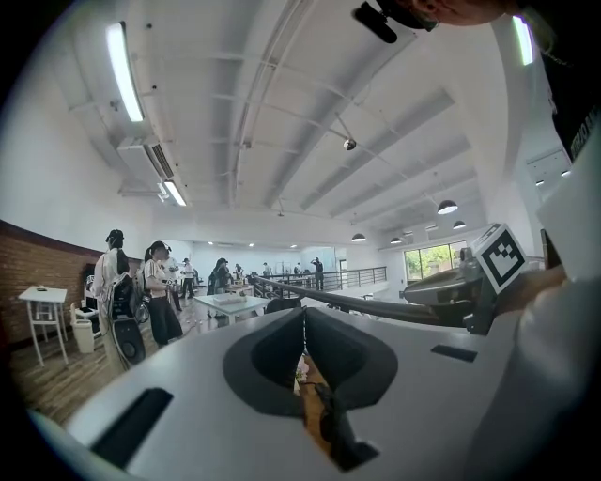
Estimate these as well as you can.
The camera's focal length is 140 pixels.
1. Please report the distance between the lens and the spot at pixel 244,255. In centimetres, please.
479.1 centimetres.
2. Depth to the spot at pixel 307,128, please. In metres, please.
1.996 metres.
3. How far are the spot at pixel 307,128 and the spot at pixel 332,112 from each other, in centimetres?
49.7 centimetres.
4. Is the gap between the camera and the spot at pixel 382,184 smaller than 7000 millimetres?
Yes.
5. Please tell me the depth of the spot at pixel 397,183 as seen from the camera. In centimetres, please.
326.6 centimetres.
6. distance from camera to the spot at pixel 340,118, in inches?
63.6 inches.
